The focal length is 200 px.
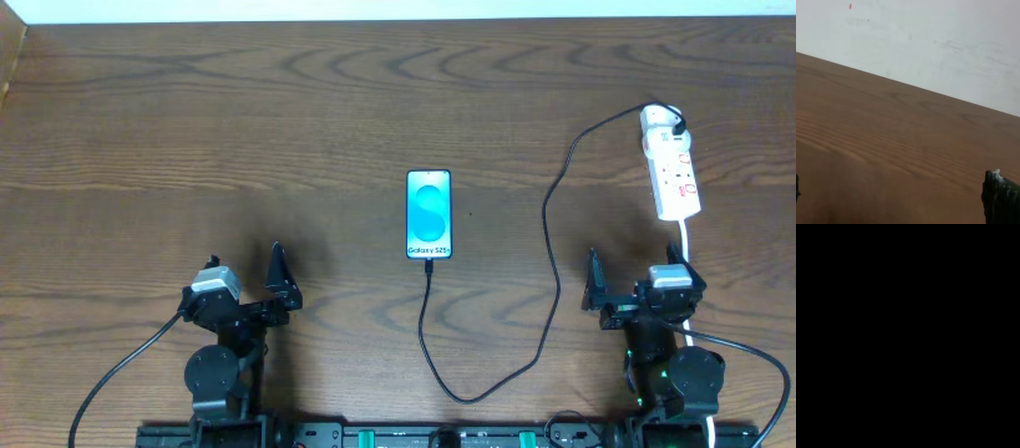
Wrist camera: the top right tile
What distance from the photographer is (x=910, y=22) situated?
538mm

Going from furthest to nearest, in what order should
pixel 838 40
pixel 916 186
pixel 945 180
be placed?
pixel 838 40, pixel 945 180, pixel 916 186

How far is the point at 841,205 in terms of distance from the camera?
0.246m

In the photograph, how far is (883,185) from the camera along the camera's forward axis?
29.1cm

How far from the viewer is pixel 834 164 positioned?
295 mm

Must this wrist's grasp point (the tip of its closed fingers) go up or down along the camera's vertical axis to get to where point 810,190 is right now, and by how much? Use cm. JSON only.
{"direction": "down", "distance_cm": 6.7}

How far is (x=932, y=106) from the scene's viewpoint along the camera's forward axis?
54.7 cm

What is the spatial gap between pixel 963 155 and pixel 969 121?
0.150 meters

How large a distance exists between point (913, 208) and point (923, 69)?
0.415 meters

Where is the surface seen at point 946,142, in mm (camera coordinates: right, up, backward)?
(78, -64, -427)

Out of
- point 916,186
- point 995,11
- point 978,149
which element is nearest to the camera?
point 916,186

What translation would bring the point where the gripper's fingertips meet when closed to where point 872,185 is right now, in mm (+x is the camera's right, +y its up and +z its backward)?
(-43, -71, -190)

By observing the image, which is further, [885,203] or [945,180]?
[945,180]

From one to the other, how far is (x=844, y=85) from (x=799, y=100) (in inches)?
4.96

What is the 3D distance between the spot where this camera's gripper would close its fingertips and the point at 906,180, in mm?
229

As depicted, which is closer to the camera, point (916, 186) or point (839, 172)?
point (839, 172)

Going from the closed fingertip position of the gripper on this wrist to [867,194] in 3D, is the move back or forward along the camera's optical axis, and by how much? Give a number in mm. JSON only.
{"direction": "forward", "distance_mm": 176}

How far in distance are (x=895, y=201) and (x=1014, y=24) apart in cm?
51.7

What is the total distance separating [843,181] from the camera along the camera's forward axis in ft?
0.903

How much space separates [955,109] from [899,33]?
26.0 cm

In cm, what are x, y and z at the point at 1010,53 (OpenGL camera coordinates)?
(27.6, 16.0, -56.8)

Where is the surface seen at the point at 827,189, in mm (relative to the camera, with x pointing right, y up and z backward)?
(-107, -102, -258)

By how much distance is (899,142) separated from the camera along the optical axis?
38.1 centimetres

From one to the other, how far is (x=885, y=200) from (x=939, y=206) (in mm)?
78

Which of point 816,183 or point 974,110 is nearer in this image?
point 816,183

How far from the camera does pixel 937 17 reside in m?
0.530

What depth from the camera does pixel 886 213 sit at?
0.845ft
